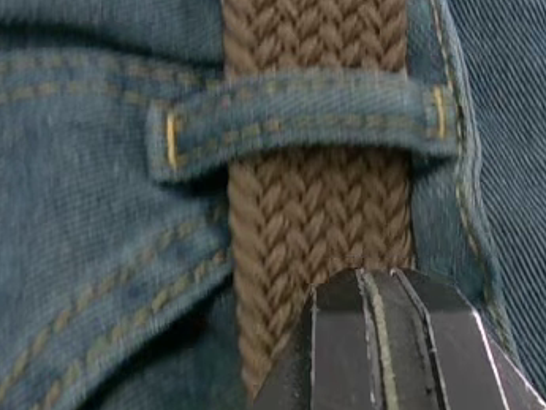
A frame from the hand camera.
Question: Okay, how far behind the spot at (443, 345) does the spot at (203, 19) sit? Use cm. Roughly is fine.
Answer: Approximately 5 cm

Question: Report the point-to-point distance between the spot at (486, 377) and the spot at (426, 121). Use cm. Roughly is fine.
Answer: Approximately 5 cm

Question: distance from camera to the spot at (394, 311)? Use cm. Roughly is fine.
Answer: Approximately 7 cm

